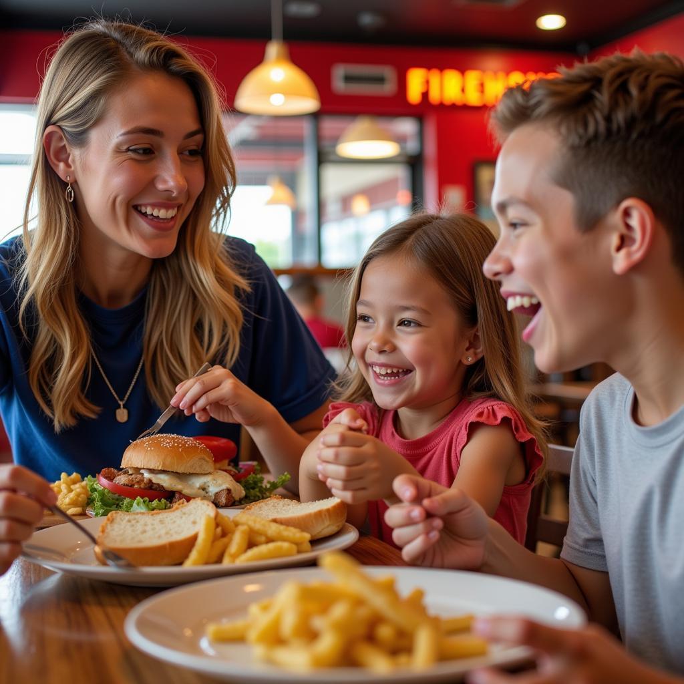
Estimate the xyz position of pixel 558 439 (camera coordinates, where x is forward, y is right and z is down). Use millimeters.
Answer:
(6152, 1570, 704)

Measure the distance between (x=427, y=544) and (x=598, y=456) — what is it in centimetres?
38

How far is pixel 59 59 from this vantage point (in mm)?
2324

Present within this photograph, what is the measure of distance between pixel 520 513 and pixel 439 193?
948 cm

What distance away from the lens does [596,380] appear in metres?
5.62

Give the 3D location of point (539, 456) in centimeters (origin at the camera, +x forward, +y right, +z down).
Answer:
(176, 41, 24)

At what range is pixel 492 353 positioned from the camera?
194cm

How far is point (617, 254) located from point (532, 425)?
0.74 m

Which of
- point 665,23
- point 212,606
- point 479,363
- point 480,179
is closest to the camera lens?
point 212,606

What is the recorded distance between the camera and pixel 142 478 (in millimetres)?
1802

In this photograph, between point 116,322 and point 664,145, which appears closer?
point 664,145

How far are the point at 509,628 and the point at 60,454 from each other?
1828mm

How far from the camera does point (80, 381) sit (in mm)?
2297

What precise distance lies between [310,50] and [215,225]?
27.4 feet

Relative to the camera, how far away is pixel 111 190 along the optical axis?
223 centimetres

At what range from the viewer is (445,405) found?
6.50 ft

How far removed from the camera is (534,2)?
9367 mm

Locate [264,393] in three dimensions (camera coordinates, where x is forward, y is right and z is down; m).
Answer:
(2.61, -0.24, 0.16)

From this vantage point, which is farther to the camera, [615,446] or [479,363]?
[479,363]

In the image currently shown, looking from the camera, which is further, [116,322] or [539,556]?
[116,322]

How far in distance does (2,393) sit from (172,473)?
2.57 feet

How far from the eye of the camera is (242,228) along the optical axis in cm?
1162

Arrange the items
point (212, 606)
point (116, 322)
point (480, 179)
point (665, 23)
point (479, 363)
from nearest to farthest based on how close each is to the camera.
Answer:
point (212, 606)
point (479, 363)
point (116, 322)
point (665, 23)
point (480, 179)
